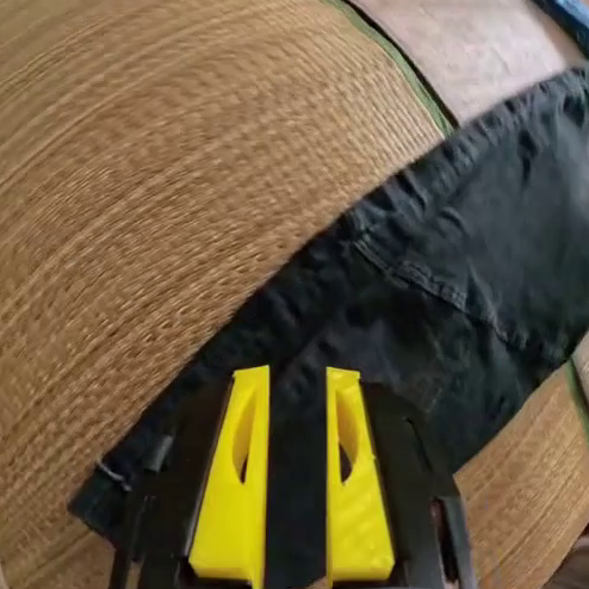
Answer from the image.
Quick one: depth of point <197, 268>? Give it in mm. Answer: about 229 mm
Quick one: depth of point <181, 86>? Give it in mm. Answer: about 245 mm
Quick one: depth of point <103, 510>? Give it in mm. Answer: about 180 mm
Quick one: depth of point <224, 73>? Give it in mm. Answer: about 254 mm
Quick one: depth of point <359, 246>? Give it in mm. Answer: about 247 mm
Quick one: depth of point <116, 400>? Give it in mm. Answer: about 205 mm
